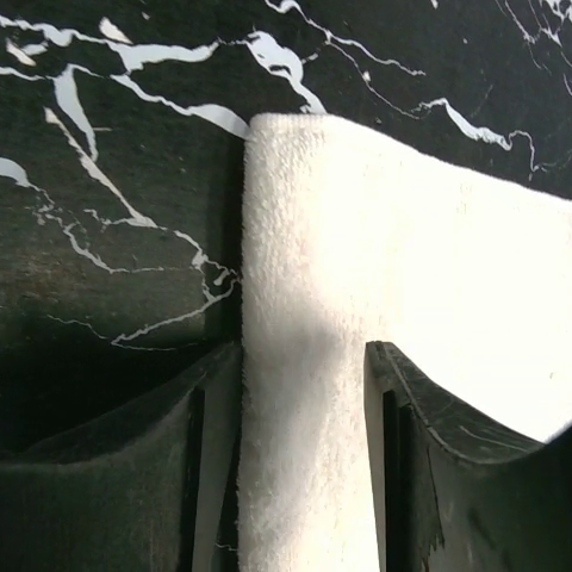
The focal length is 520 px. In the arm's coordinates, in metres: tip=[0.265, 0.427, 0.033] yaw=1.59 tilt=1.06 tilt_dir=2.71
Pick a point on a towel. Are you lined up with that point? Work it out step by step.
Towel: at (411, 253)
Where the gripper would land if lowered vertically: (296, 350)
Gap right in the image ≈ 0.048 m
Gap up in the image ≈ 0.032 m
Image right, in the arm's axes = (cos(yaw), sin(yaw)) = (cos(1.59), sin(1.59)) = (-0.019, 1.000)
Image up, in the arm's axes = (-sin(yaw), cos(yaw)) = (-1.000, -0.019)
Move = gap right * image right + gap up * image up = 0.048 * (-0.019, 1.000) + 0.032 * (-1.000, -0.019) = (-0.033, 0.047) m
Target = tip + move = (0.265, 0.427) + (-0.033, 0.047) = (0.232, 0.474) m
Length of the move = sqrt((-0.033)^2 + 0.047^2) = 0.057 m
Lined up (within 0.02 m)? 0.057 >= 0.02, so no
